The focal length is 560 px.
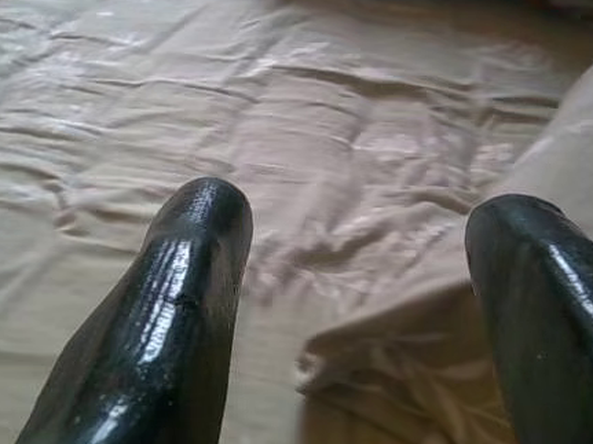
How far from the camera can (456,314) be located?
380 millimetres

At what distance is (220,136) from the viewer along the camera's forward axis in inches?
24.91

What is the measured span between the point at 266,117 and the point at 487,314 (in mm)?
589

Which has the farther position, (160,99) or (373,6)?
(373,6)

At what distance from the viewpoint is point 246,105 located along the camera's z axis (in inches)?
26.74

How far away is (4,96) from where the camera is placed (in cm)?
64.5

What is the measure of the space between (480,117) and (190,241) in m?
0.687

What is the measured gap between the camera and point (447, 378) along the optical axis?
0.399m

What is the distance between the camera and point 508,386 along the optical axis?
0.088m

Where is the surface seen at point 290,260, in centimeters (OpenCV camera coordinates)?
(-0.4, 3.5, 50.8)

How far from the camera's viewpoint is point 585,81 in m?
0.647

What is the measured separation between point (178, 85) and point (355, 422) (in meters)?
0.464

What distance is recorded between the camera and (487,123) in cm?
69.4

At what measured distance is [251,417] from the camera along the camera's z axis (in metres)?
0.407

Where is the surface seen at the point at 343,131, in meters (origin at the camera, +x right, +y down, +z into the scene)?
(0.057, -0.109, 0.662)

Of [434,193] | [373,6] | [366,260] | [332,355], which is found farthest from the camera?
[373,6]

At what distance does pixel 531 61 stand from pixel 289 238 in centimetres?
51.5

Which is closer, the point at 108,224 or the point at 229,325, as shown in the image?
the point at 229,325

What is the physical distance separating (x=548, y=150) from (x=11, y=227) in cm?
50.7

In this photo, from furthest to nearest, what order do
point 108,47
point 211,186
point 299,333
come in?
1. point 108,47
2. point 299,333
3. point 211,186

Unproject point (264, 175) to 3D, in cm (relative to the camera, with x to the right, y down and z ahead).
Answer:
(-3.3, -5.0, 59.2)

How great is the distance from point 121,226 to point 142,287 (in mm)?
477

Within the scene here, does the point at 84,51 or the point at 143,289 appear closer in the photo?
the point at 143,289
